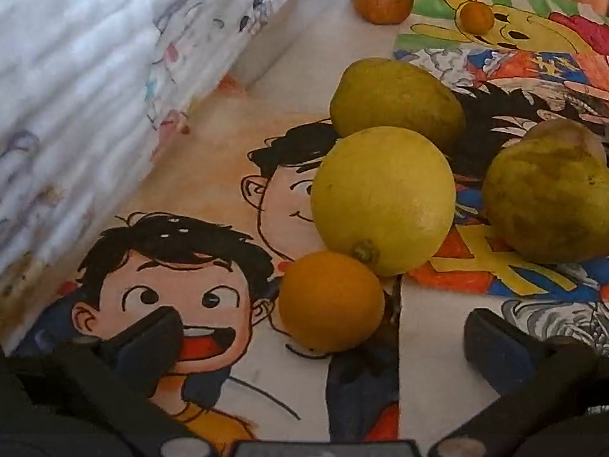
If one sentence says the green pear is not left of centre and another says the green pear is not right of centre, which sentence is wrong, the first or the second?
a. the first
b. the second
b
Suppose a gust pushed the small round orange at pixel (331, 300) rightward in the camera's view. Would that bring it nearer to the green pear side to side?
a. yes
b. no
a
